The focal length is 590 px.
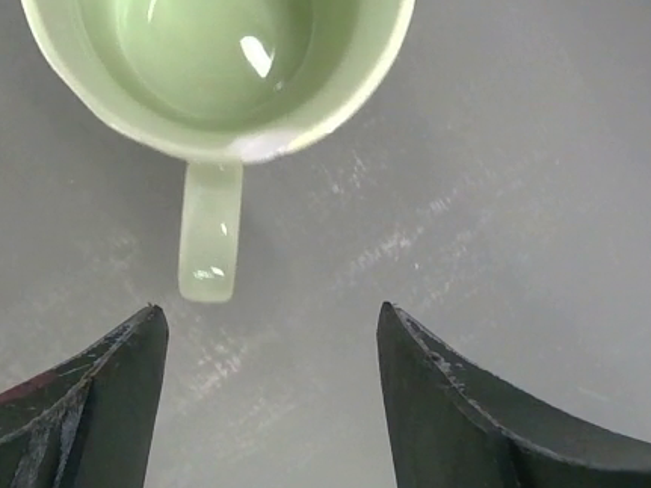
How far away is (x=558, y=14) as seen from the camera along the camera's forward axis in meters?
0.23

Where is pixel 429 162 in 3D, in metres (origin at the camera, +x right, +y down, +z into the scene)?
(0.041, -0.032, 0.237)

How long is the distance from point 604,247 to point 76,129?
0.721 feet

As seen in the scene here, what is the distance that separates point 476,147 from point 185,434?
16.6cm

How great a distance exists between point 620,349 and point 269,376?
158 millimetres

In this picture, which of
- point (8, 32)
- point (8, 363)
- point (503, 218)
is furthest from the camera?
point (503, 218)

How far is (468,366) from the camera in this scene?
0.11 metres

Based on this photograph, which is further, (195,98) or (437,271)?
(437,271)

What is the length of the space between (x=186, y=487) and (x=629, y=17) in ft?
0.86

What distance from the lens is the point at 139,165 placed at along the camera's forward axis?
21.5 cm

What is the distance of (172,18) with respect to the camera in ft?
0.68

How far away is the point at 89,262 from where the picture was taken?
21.8 cm

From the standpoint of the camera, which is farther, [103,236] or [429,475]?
[103,236]

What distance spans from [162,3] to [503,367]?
0.20 m

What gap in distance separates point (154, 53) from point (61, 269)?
0.287 feet

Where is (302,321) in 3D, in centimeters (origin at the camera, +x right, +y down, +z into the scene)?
(-0.9, 3.1, 24.0)

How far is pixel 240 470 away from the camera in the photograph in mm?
248

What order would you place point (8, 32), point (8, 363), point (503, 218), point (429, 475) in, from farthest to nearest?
point (503, 218)
point (8, 363)
point (8, 32)
point (429, 475)

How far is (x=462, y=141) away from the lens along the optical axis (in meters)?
0.24

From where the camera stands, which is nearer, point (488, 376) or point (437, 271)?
point (488, 376)

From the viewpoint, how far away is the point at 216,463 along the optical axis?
245 millimetres

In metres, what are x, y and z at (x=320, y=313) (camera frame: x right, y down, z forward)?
(-0.002, 0.028, 0.241)

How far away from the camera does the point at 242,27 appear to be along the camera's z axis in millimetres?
212
